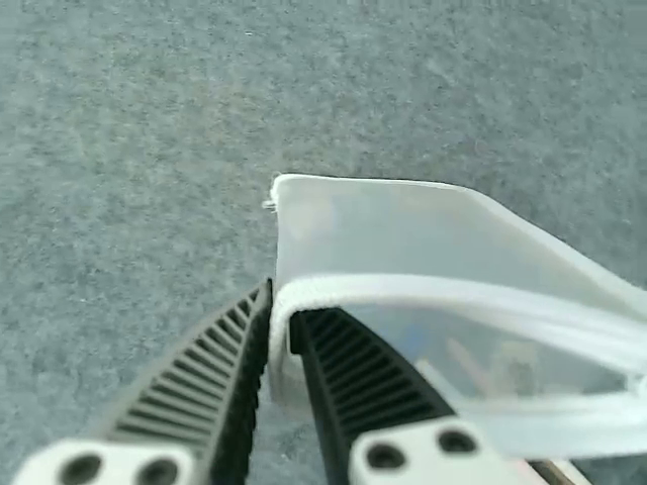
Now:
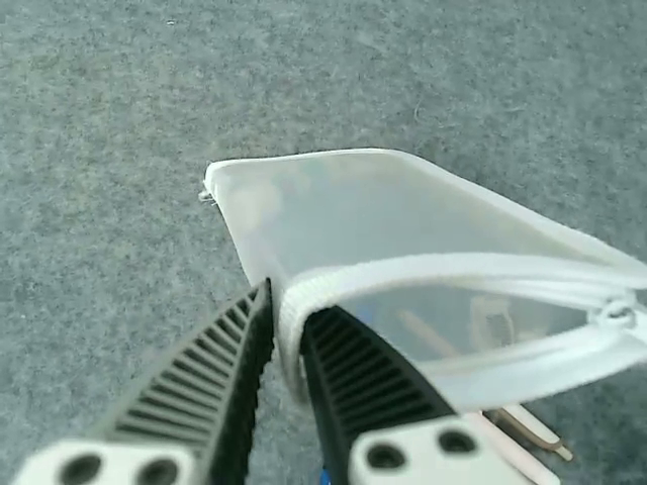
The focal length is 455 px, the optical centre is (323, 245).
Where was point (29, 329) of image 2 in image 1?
[87, 313]
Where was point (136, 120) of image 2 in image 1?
[207, 124]
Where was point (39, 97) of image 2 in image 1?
[119, 92]
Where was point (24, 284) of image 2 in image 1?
[86, 269]
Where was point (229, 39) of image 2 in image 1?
[303, 56]
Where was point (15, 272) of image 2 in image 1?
[79, 256]
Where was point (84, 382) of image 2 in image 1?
[133, 371]
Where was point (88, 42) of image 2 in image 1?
[169, 45]
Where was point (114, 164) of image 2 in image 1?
[181, 163]
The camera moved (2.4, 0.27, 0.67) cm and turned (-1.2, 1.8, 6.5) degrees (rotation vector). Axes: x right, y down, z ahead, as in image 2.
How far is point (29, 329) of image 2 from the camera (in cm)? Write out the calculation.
Same point in image 1: (87, 313)
Lens distortion: small
Without the rotation = (87, 313) rotated by (1.2, -1.8, -6.5) degrees = (78, 332)
Disparity in x = 78 − 29 = 49 px
Pixels from centre = 78 − 323 = -245 px
Depth = (focal length × move right − pixels from centre × move ahead) ÷ disparity = (455 × 2.4 − (-245) × 0.67) ÷ 49 = (1092 − (-164.15)) ÷ 49 = 1256.15 ÷ 49 = 25.6 cm
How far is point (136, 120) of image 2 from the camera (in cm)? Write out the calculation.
Same point in image 1: (207, 124)
Lens distortion: small
Without the rotation = (207, 124) rotated by (1.2, -1.8, -6.5) degrees = (177, 128)
Disparity in x = 177 − 136 = 41 px
Pixels from centre = 177 − 323 = -146 px
Depth = (focal length × move right − pixels from centre × move ahead) ÷ disparity = (455 × 2.4 − (-146) × 0.67) ÷ 41 = (1092 − (-97.82)) ÷ 41 = 1189.82 ÷ 41 = 29.0 cm
